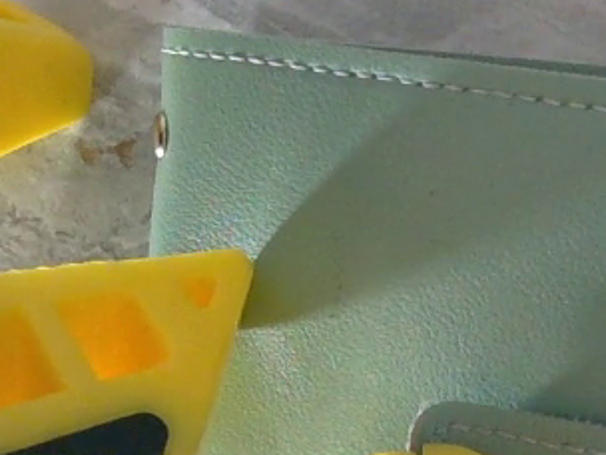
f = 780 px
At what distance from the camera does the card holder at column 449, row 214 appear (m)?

0.095 metres.

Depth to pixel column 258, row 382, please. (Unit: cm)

11.1 centimetres.

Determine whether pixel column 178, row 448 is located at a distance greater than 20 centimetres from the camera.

No.

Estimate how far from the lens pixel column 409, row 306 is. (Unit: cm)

9.9 centimetres.

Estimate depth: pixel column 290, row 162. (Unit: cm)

10.4 centimetres.

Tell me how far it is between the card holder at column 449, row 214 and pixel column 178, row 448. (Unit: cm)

4.1 centimetres.

